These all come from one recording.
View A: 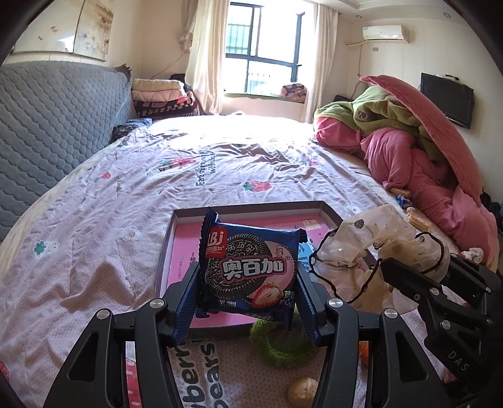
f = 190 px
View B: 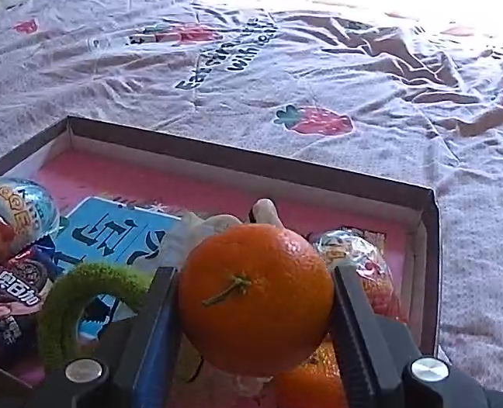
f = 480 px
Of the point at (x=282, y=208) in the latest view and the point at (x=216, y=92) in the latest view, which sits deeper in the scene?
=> point at (x=216, y=92) in the latest view
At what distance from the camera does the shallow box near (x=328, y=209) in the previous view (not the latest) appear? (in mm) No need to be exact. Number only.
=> 367
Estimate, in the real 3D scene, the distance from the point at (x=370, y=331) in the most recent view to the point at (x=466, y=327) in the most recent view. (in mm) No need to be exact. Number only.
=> 194
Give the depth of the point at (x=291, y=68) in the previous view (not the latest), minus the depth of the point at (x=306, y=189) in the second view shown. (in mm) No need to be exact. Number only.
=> 2424
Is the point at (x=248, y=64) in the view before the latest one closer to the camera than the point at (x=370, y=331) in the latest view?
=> no
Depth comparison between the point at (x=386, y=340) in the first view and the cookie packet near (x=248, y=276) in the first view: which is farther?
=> cookie packet near (x=248, y=276) in the first view
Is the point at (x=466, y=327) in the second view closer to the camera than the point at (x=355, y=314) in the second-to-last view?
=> no
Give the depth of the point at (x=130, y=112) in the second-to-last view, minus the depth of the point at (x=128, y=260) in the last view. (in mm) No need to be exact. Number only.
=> 966
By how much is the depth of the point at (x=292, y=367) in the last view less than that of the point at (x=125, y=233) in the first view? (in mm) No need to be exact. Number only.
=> 182
